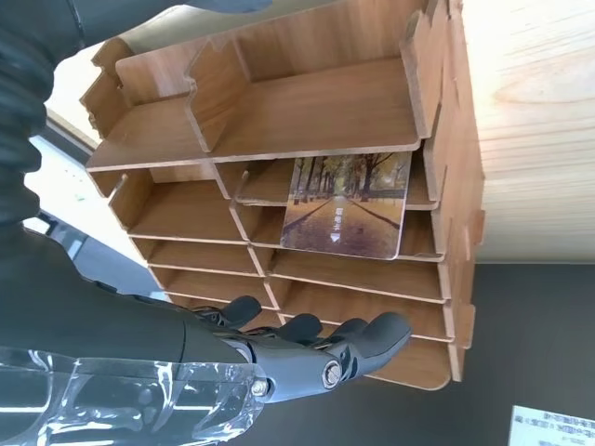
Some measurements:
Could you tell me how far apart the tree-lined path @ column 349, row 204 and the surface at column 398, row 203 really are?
2.2 cm

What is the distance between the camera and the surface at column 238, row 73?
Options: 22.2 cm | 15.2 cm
22.2 cm

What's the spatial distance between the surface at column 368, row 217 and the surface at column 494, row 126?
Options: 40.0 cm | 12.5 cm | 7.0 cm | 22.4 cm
12.5 cm

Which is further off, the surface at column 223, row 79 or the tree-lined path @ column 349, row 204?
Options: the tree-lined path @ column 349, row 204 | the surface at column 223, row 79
the surface at column 223, row 79

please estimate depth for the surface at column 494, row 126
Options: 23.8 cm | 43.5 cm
23.8 cm

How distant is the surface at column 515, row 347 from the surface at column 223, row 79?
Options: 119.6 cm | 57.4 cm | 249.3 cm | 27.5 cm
27.5 cm

